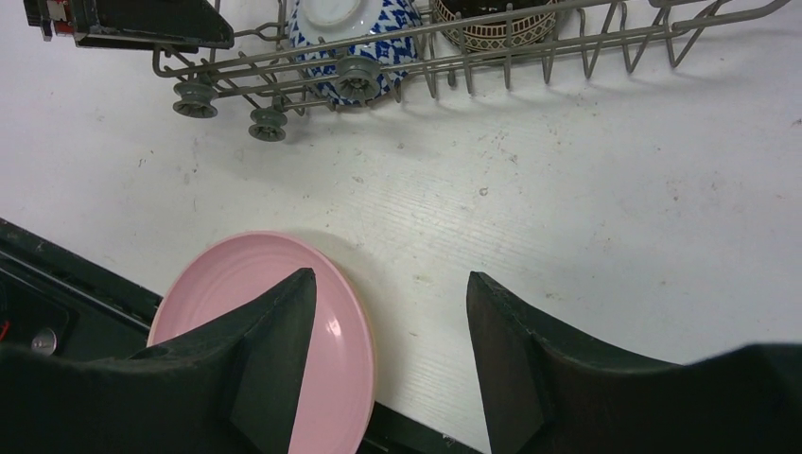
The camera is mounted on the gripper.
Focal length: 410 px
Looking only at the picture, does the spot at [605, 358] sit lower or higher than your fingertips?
Lower.
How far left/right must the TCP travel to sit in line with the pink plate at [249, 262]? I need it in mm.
117 mm left.
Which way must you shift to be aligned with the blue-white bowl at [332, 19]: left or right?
Left.
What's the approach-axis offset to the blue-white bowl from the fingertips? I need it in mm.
231 mm.
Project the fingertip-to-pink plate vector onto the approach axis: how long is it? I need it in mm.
109 mm.
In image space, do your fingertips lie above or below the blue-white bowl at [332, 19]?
Below.
